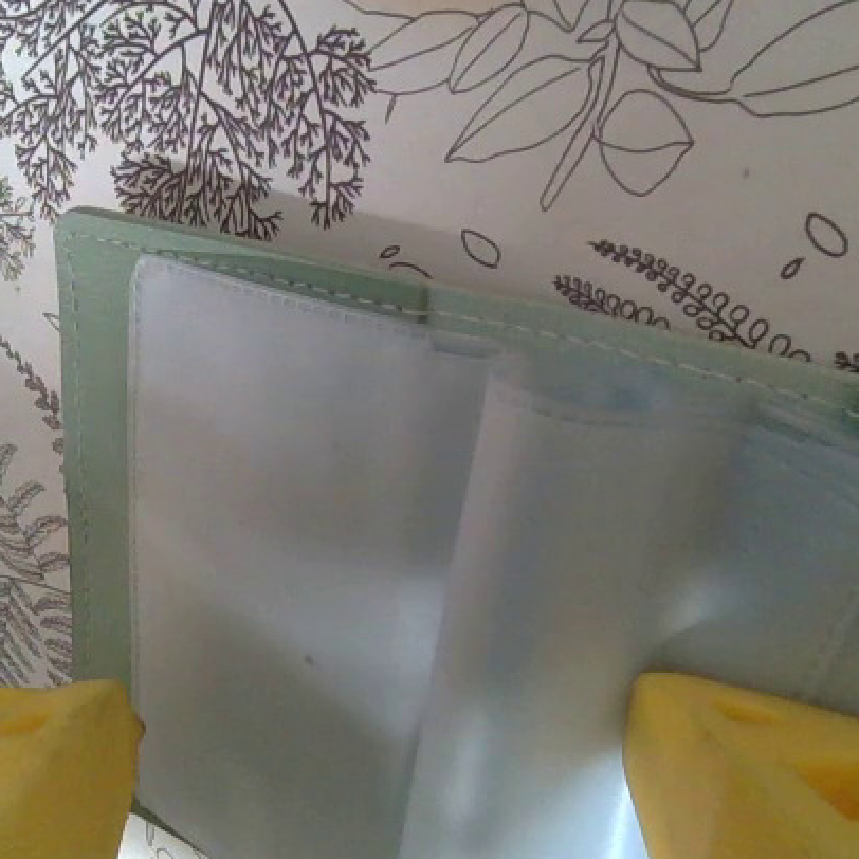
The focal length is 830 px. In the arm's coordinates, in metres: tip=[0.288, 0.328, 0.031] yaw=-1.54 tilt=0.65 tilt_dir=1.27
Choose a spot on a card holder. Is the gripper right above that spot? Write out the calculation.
Card holder: at (94, 422)
Going straight down, the gripper lands at: (463, 644)
Gap right in the picture: about -0.074 m
Gap up in the picture: about 0.019 m
Picture right, in the arm's axes = (cos(yaw), sin(yaw)) = (cos(-1.54), sin(-1.54)) = (0.031, -1.000)
Picture up, in the arm's axes = (-sin(yaw), cos(yaw)) = (1.000, 0.031)
Move = gap right * picture right + gap up * picture up = -0.074 * (0.031, -1.000) + 0.019 * (1.000, 0.031) = (0.017, 0.075) m
New position = tip + move = (0.288, 0.328) + (0.017, 0.075) = (0.305, 0.403) m
Length of the move = sqrt(0.017^2 + 0.075^2) = 0.077 m
Lined up (within 0.02 m)? 0.077 >= 0.02, so no
